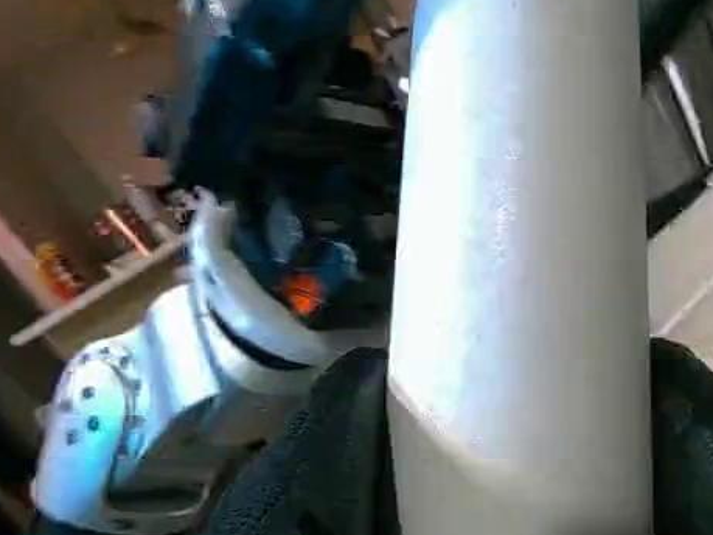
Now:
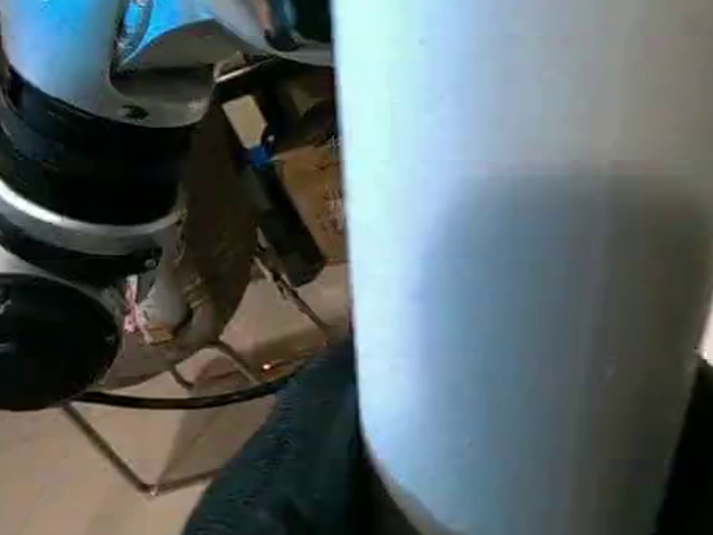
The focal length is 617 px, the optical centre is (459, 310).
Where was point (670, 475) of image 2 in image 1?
on the gripper
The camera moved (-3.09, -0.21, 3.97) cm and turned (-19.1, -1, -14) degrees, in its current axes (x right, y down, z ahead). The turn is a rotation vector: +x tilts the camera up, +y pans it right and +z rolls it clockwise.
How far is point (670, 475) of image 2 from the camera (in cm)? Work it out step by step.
Match in image 1: it moves with the camera, so can't triangulate
Depth ≈ 7.5 cm
